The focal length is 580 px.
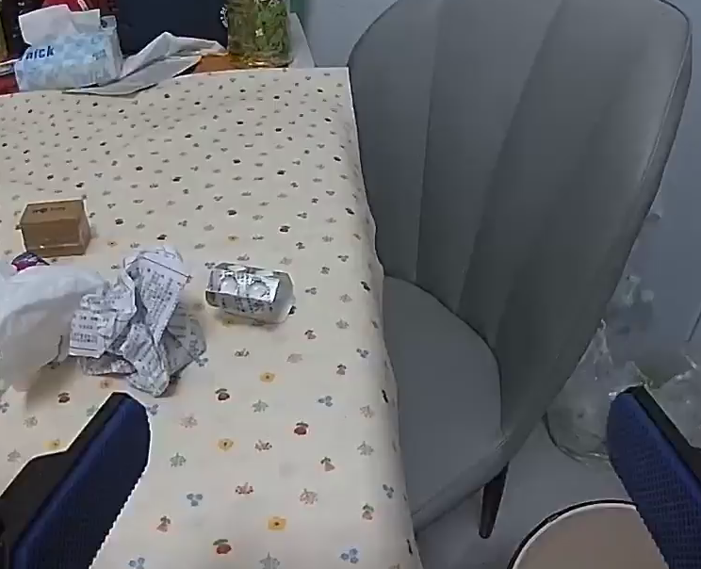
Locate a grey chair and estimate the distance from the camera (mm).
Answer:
[517, 195], 653 mm

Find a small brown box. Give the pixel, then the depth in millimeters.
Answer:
(56, 225), 366 millimeters

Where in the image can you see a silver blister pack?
(249, 294)

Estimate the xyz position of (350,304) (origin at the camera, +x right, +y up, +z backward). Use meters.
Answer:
(0.000, -0.012, -0.351)

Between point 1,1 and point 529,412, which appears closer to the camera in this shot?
point 529,412

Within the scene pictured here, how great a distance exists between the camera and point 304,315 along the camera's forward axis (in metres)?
0.342

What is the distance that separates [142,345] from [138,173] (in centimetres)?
25.1

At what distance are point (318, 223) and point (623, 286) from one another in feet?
3.004

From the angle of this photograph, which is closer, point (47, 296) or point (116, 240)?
point (47, 296)

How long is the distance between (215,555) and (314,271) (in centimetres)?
19.8

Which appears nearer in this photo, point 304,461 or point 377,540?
point 377,540

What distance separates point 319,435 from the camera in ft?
0.895

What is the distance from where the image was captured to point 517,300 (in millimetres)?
659

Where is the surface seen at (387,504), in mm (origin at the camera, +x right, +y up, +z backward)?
(16, -98, -245)

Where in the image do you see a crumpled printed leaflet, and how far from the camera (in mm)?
(145, 327), 278 mm

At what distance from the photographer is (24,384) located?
28.8 cm

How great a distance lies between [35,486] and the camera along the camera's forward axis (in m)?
0.077

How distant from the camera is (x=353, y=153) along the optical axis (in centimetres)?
54.3

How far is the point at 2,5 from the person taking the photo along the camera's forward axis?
2.589 feet

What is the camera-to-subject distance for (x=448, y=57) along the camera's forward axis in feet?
2.288

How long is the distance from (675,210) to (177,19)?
39.45 inches
